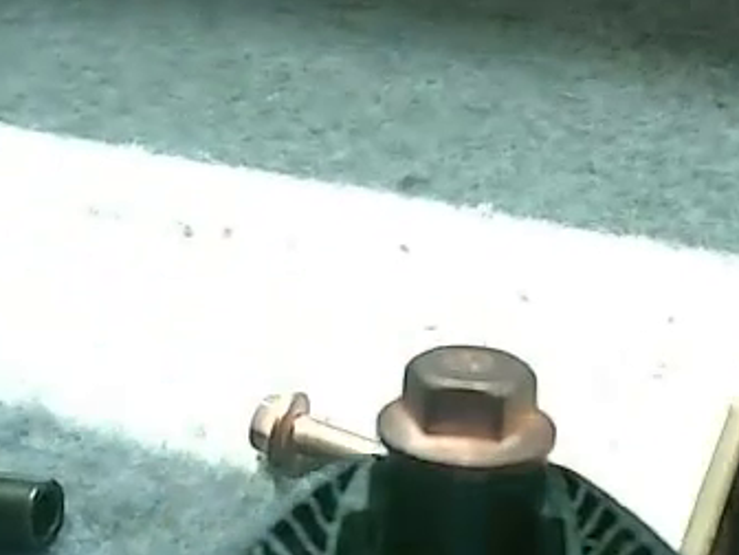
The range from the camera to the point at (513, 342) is 29.1 cm.
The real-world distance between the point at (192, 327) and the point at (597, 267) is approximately 12.5 cm.
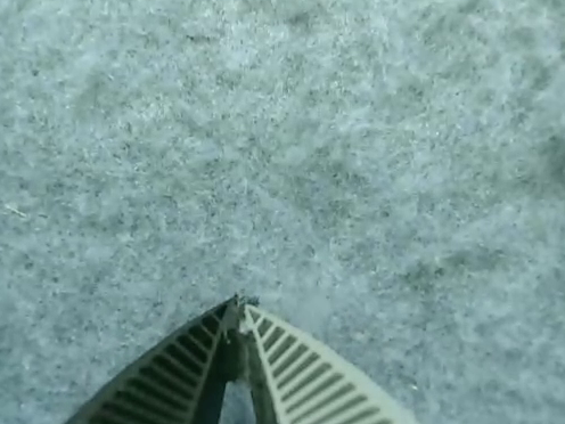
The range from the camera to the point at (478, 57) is 15.0 cm.
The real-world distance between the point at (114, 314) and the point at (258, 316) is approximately 4.1 cm.
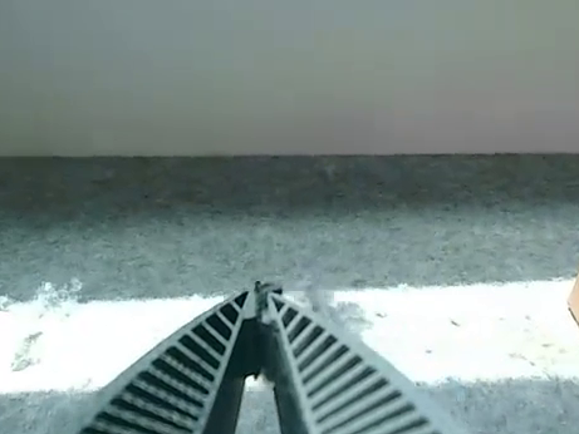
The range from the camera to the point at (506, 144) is 52.3 cm.
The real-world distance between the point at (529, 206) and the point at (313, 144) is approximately 18.3 cm.
